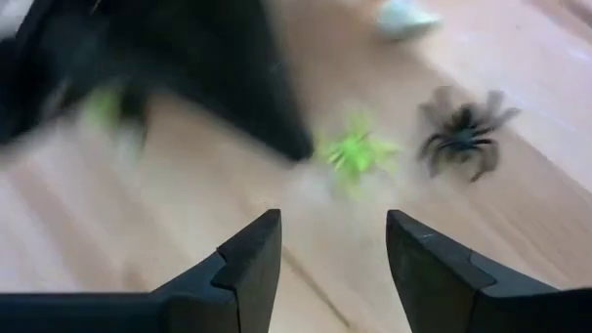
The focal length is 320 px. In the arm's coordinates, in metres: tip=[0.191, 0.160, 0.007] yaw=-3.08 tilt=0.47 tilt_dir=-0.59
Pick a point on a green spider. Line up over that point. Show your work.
Green spider: at (359, 154)
Going straight down, the gripper lands at: (354, 217)
Offset right in the image ≈ 0.001 m
Offset up in the image ≈ 0.024 m
Image right, in the arm's axes = (cos(yaw), sin(yaw)) = (cos(-3.08), sin(-3.08)) = (-0.998, -0.062)
Image up, in the arm's axes = (-sin(yaw), cos(yaw)) = (0.062, -0.998)
Move = offset right × image right + offset up × image up = 0.001 × (-0.998, -0.062) + 0.024 × (0.062, -0.998) = (0.000, -0.024) m
Target = tip + move = (0.191, 0.160) + (0.000, -0.024) = (0.191, 0.136) m
Length of the move = √(0.000² + (-0.024)²) = 0.024 m
Lined up before the move (within 0.02 m)? 0.024 ≥ 0.02, so no
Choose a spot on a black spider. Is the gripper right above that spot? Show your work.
Black spider: at (459, 141)
Going straight down, the gripper lands at: (354, 217)
Offset right in the image ≈ 0.037 m
Offset up in the image ≈ 0.030 m
Image right, in the arm's axes = (cos(yaw), sin(yaw)) = (cos(-3.08), sin(-3.08)) = (-0.998, -0.062)
Image up, in the arm's axes = (-sin(yaw), cos(yaw)) = (0.062, -0.998)
Move = offset right × image right + offset up × image up = 0.037 × (-0.998, -0.062) + 0.030 × (0.062, -0.998) = (-0.035, -0.032) m
Target = tip + move = (0.191, 0.160) + (-0.035, -0.032) = (0.156, 0.128) m
Length of the move = √((-0.035)² + (-0.032)²) = 0.047 m
Lined up (within 0.02 m)? 0.047 ≥ 0.02, so no
